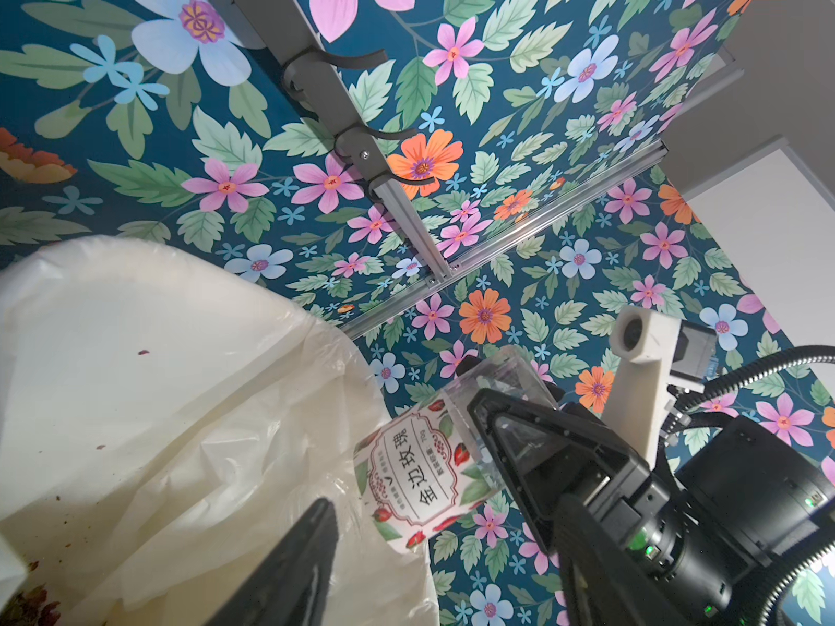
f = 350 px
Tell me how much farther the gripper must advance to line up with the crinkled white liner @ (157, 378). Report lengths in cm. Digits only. 11.0
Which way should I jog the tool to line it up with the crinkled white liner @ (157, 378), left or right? left
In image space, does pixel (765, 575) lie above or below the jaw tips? below
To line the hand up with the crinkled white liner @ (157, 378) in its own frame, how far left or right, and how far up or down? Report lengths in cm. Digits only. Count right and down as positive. (-17.8, 3.9)
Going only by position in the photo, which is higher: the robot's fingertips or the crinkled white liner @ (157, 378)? the crinkled white liner @ (157, 378)
